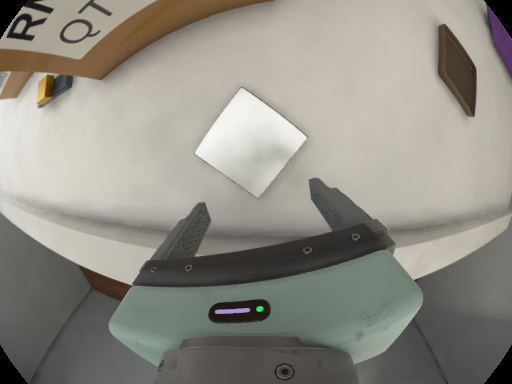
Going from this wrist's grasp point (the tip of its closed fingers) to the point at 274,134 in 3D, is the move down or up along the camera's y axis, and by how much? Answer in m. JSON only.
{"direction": "up", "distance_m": 0.075}

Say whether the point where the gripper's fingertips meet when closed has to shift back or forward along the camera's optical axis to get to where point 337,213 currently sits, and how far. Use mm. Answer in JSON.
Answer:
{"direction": "back", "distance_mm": 79}

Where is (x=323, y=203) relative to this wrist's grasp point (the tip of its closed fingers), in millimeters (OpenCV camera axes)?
(52, 0, -49)

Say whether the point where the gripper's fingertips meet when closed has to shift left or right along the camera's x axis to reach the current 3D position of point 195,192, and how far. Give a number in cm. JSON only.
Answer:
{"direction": "left", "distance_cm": 8.2}

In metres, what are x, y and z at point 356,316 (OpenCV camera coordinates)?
(0.026, 0.032, 0.033)

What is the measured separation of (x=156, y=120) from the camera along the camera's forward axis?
0.195 m

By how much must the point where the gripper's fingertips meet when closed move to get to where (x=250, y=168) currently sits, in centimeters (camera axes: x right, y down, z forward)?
(-0.9, -3.7, 2.6)

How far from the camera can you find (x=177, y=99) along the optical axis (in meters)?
0.187

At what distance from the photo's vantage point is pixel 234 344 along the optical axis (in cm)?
3.1

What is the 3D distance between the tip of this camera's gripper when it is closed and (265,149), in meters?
0.062

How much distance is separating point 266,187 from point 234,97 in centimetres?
11.4

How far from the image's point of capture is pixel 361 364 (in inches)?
42.48

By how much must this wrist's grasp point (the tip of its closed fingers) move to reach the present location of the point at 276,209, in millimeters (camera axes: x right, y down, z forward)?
(25, 14, 50)

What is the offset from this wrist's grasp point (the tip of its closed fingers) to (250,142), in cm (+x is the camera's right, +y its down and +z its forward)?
(-0.8, -6.6, 1.6)

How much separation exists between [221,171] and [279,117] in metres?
0.094

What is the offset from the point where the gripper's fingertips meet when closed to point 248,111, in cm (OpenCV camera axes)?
(-1.1, -10.0, 0.4)

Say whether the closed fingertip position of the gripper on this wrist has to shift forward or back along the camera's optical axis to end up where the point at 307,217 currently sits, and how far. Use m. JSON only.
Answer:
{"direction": "forward", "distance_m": 0.053}

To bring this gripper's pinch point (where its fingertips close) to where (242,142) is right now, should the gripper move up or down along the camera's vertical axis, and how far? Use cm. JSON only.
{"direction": "up", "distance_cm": 6.6}

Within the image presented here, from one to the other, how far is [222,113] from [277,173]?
96 millimetres

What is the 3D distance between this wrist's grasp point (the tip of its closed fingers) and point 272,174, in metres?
0.045
